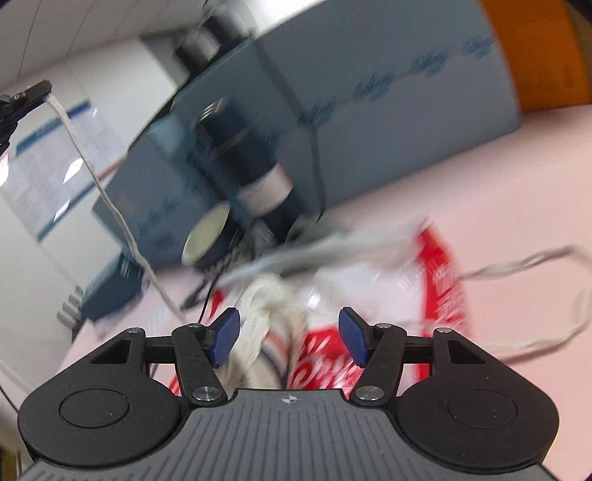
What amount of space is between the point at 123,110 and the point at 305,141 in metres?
2.77

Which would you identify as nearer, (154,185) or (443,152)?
(443,152)

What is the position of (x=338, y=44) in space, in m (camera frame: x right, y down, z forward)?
(0.065, -0.259, 0.278)

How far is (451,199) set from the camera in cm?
28.9

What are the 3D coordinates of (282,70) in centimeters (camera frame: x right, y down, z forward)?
(-0.7, -23.3, 31.0)

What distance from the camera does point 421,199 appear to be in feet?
1.05

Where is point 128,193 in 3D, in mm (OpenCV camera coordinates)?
(-372, -125, 562)

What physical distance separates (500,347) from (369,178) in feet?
1.01

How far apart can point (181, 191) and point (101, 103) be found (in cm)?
255.9

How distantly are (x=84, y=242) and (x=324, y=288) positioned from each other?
2189 millimetres

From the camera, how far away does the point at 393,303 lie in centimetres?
22.9

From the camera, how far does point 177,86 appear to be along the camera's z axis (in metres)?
2.83

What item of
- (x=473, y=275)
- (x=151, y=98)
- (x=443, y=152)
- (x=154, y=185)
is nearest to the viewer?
(x=473, y=275)

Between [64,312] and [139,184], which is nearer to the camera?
[139,184]

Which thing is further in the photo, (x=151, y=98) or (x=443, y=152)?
(x=151, y=98)

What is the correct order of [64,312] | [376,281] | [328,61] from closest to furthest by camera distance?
[376,281], [328,61], [64,312]

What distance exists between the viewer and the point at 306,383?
0.23 metres

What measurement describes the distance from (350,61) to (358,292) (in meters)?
0.28

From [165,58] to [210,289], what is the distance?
12.294 ft

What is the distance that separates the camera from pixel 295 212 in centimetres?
36.9

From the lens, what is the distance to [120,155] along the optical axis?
2.13 metres

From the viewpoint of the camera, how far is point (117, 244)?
199.4 centimetres

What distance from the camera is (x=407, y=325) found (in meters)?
0.20
